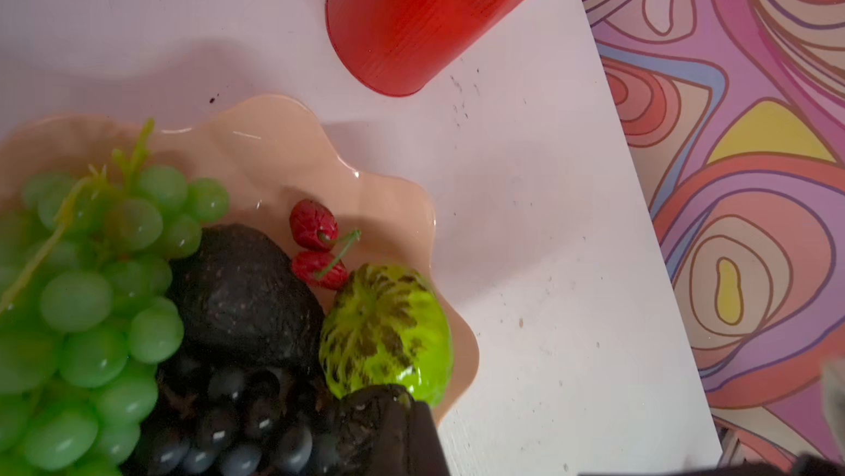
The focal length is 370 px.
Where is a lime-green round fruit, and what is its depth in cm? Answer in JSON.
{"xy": [385, 333], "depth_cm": 17.0}
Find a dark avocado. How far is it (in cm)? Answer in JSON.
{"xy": [250, 310], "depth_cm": 17.0}
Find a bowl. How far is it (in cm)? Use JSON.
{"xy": [261, 146], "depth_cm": 19.3}
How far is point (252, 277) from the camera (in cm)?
17.3
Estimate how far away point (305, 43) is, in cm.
27.7
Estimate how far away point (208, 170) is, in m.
0.188
